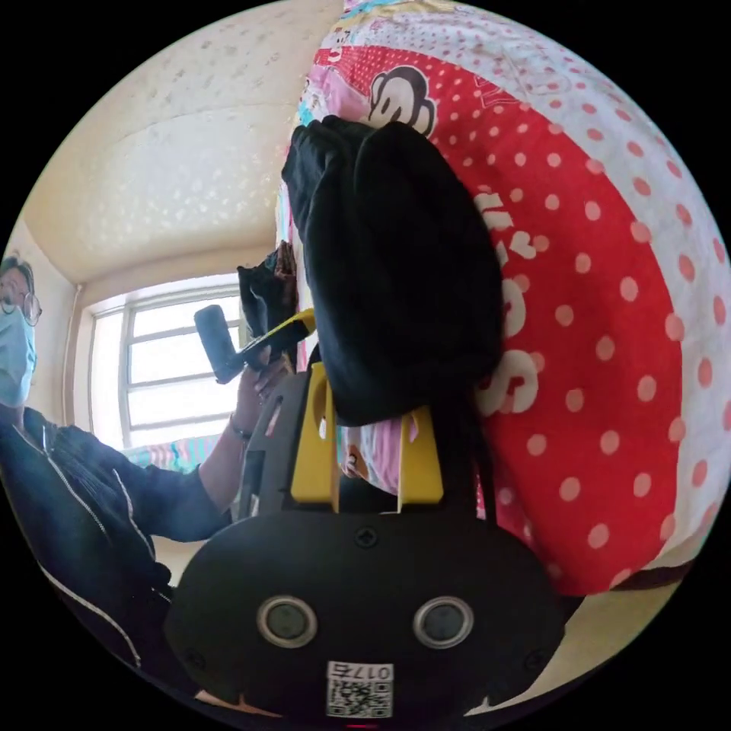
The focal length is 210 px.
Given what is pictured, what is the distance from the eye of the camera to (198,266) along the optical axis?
1.26 m

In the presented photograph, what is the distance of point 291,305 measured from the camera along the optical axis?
2.083ft

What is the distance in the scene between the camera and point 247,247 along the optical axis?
1443mm

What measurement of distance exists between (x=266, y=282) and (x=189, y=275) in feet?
4.50

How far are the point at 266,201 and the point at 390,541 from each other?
5.632 feet

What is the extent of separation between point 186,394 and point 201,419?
22.2 centimetres

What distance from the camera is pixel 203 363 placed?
1347 millimetres

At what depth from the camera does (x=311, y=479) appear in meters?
0.06

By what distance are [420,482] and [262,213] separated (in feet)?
5.82

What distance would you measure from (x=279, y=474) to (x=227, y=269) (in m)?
1.88

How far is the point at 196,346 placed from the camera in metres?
1.35

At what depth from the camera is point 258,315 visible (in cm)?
63.0

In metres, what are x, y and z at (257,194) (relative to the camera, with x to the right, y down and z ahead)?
(-0.698, -1.157, 0.985)

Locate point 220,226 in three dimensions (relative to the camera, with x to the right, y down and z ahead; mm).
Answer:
(-1062, -1073, 1123)

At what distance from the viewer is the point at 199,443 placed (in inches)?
41.37

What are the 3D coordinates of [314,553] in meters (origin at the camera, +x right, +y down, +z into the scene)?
(-0.012, 0.044, 0.040)

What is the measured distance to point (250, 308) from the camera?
0.61m

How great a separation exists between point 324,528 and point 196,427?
174.6 centimetres
